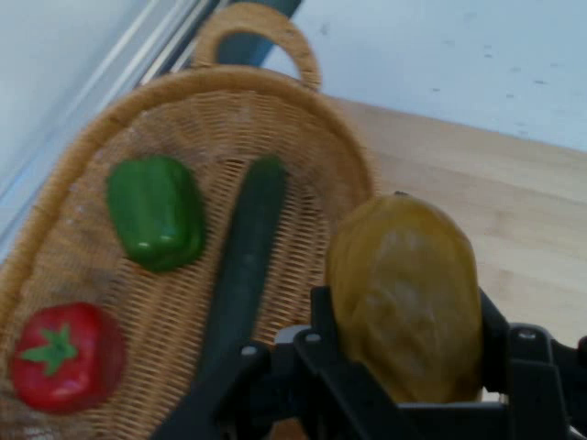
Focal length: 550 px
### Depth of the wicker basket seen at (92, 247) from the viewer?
around 44.4 centimeters

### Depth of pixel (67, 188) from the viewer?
around 44.4 centimeters

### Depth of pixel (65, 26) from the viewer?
around 52.6 centimeters

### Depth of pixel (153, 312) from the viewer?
around 42.9 centimeters

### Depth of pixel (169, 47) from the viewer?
around 58.0 centimeters

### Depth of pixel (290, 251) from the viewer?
around 43.0 centimeters

